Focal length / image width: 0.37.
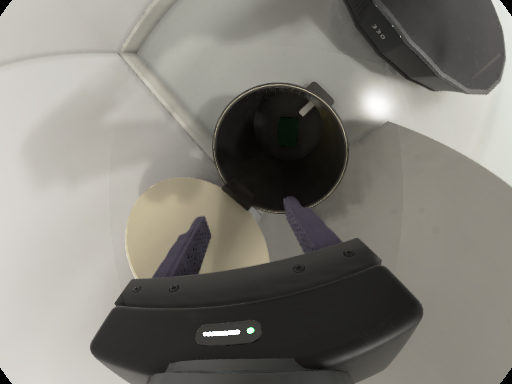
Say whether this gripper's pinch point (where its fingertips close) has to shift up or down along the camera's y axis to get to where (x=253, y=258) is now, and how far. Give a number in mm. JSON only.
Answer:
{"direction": "down", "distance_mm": 89}

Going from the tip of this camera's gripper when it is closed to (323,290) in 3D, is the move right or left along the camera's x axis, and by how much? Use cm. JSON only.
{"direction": "right", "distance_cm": 3.1}

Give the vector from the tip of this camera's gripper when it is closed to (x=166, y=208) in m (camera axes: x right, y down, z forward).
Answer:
(-0.123, -0.001, 0.073)

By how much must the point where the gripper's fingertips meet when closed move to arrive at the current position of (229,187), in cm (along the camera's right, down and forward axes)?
(-4.2, -3.5, 18.1)

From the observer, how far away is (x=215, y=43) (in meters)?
0.510

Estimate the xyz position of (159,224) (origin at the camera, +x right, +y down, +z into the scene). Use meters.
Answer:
(-0.134, 0.045, 0.234)

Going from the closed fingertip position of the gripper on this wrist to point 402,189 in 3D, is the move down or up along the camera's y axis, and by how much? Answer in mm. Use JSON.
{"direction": "up", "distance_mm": 31}

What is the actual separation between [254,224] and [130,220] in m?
0.227

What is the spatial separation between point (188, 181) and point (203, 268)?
0.506 ft

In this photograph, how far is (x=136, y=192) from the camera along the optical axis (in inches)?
13.70

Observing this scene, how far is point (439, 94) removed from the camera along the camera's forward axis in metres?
0.391

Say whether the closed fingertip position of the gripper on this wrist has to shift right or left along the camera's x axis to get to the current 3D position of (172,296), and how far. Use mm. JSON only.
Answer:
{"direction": "left", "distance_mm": 22}

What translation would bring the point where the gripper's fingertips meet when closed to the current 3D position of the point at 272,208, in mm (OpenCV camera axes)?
(43, 8, 197)

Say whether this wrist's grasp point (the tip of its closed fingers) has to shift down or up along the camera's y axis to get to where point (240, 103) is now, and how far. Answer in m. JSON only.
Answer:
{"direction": "up", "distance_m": 0.194}

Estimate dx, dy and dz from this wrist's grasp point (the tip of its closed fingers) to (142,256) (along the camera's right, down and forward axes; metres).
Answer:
(-0.130, 0.054, 0.008)

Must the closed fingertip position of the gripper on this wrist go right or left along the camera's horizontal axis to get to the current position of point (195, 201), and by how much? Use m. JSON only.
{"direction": "left", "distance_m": 0.091}

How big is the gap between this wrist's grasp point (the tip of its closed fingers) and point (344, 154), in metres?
0.214

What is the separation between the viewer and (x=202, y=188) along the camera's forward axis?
32.9 cm

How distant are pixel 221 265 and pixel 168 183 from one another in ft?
0.511

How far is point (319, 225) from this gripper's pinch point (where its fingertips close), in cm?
8.7
